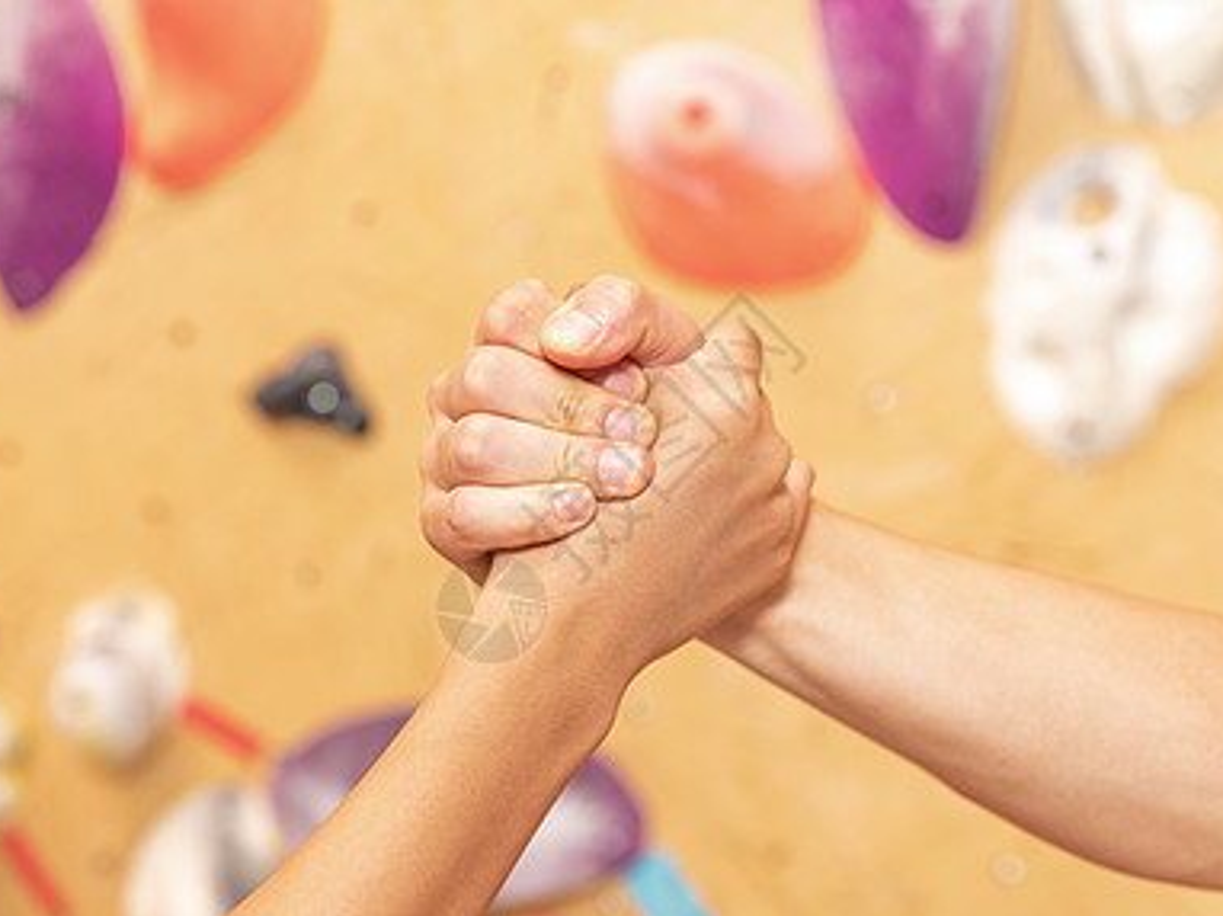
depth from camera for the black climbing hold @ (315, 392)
2.39 m
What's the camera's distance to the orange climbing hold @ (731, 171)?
2.16 m
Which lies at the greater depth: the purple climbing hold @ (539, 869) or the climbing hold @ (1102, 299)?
The purple climbing hold
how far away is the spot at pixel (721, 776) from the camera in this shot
2.29 m
